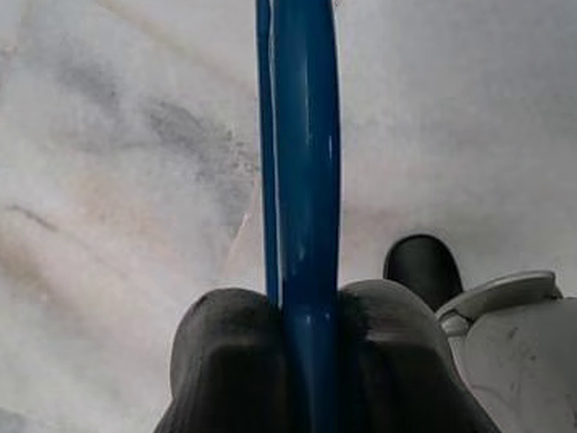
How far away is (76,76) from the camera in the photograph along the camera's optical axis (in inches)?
25.30

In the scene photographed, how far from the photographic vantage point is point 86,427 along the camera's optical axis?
2.117ft

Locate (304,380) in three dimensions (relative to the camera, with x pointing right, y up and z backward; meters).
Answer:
(0.002, -0.020, -0.077)

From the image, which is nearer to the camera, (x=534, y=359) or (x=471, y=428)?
(x=471, y=428)

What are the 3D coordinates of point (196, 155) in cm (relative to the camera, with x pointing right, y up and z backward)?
(-8.9, 5.6, -63.2)

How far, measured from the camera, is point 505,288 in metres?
0.356

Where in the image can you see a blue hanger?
(299, 133)

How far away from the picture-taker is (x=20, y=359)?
0.651 m

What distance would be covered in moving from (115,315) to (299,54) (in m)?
0.592

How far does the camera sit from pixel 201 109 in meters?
0.631

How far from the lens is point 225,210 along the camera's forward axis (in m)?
0.630

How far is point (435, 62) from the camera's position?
2.005ft

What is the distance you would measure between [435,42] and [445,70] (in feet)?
0.086

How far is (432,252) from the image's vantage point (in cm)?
59.3

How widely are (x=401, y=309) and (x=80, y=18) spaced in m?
0.628

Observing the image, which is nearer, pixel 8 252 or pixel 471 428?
pixel 471 428

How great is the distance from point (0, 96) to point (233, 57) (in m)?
0.237

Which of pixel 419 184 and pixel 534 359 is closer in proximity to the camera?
pixel 534 359
